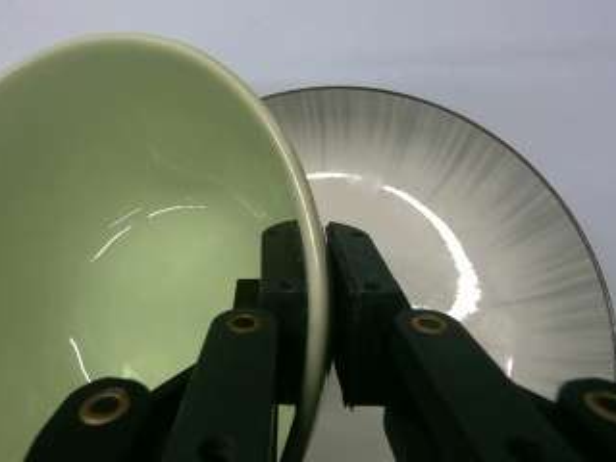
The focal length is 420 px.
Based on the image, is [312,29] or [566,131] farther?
[312,29]

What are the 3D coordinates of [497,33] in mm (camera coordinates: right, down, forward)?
(83, -87, 191)

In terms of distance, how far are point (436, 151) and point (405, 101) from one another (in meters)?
0.022

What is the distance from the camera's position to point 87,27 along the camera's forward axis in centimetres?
25.6

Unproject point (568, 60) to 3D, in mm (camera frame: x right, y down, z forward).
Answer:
(107, -70, 179)

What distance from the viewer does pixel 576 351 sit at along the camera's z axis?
130mm

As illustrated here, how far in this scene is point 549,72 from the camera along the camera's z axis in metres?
0.180

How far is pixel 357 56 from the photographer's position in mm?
202

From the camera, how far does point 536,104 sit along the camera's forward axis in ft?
0.580

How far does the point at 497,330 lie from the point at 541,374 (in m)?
0.018

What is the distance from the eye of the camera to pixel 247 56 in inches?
8.56

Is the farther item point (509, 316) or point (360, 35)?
point (360, 35)

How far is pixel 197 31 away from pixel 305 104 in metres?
0.109

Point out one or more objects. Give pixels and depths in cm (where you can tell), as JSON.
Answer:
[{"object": "white plate", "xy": [464, 251], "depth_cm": 16.0}, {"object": "pale green bowl", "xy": [91, 251]}]

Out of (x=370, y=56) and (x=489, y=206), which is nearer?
(x=489, y=206)

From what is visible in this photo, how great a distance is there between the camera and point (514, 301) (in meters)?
0.146

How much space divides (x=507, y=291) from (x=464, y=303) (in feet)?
0.047

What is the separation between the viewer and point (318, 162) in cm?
18.0
